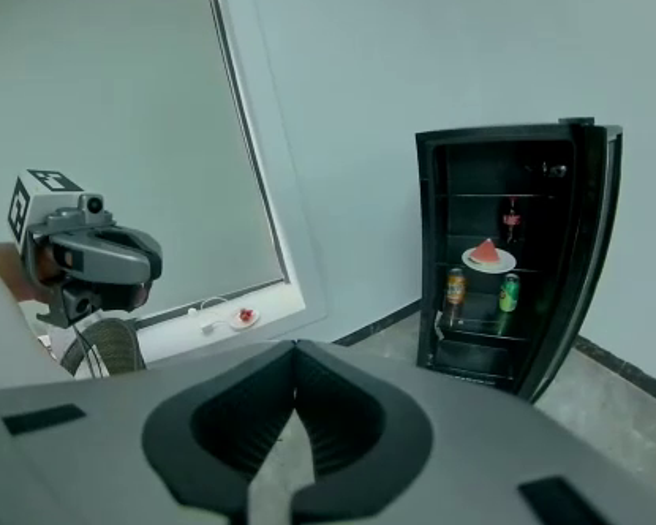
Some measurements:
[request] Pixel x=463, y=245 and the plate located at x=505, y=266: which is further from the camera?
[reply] pixel x=463, y=245
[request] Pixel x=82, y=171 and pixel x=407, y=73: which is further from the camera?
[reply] pixel x=407, y=73
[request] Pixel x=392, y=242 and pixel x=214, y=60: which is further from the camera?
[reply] pixel x=392, y=242
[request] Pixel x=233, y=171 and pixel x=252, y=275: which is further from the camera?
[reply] pixel x=252, y=275
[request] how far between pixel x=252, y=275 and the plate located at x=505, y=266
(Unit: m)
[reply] 0.960
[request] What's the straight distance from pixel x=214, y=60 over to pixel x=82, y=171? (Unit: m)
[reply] 0.659
